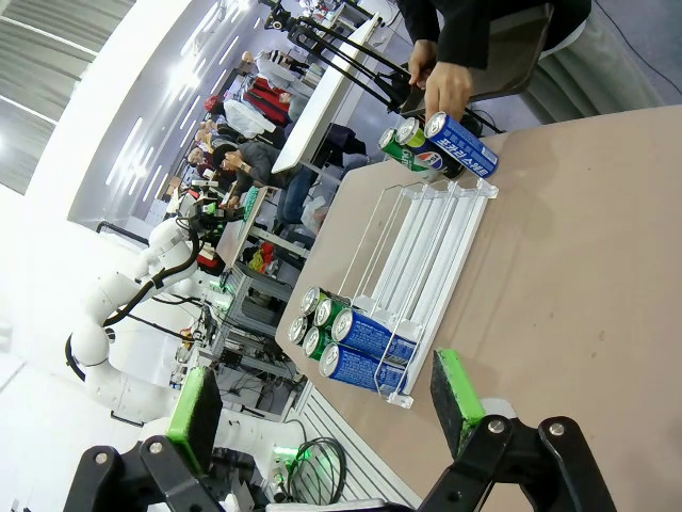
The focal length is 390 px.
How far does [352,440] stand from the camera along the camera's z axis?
884 mm

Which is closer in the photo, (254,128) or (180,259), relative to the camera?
(180,259)

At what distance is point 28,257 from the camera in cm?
298.1

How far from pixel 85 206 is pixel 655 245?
4369 mm

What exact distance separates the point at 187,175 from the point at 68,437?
3486mm

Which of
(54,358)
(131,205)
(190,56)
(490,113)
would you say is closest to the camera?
(490,113)

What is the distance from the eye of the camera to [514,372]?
0.434 meters

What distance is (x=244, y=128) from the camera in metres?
3.872

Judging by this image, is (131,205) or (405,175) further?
(131,205)

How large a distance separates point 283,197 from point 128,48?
2274 mm

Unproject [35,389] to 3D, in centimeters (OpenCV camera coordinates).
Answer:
(-311.4, 126.8, 292.8)

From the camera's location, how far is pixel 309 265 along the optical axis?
1187 millimetres

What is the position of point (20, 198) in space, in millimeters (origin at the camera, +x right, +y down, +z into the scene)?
(-3161, -653, 2852)

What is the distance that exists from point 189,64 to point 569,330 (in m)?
4.590

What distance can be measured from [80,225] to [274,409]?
2.555 m

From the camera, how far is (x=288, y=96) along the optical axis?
428.3cm

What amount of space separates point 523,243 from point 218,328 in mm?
2413

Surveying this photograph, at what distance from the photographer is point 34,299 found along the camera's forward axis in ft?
10.037

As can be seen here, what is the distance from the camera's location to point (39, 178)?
291.5 centimetres

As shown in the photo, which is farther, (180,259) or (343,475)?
(180,259)

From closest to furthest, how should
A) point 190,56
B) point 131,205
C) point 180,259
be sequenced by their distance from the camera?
1. point 180,259
2. point 190,56
3. point 131,205

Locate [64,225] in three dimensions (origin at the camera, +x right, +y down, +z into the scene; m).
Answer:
(-2.712, -0.388, 3.118)

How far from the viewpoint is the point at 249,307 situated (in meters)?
2.760
